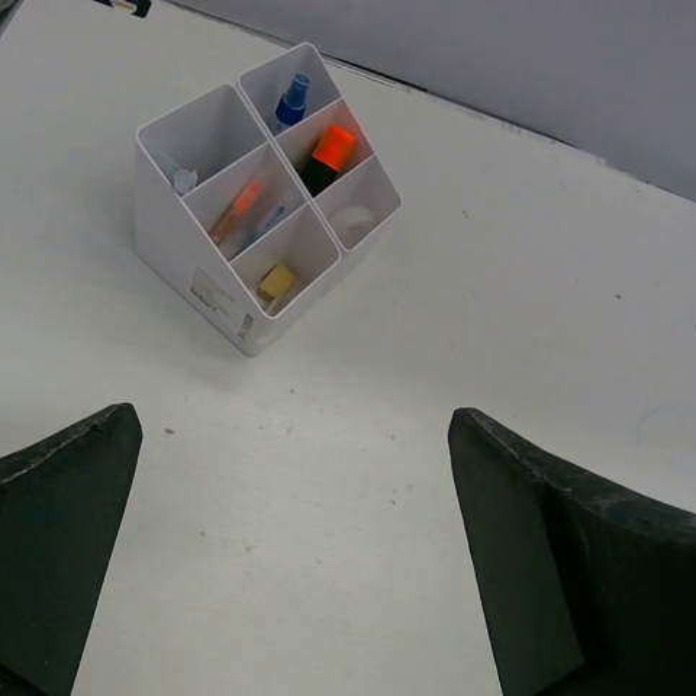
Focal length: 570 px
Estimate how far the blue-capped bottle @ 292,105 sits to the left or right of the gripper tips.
Left by 0.6 in
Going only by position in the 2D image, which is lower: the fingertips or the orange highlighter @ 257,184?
The fingertips
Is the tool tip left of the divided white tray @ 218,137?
No
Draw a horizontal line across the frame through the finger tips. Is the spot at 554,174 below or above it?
Above
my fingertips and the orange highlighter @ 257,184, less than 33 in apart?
Yes
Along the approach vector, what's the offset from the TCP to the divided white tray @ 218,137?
Roughly 13.0 in
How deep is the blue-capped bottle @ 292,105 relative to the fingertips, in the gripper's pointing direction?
Roughly 14.5 in
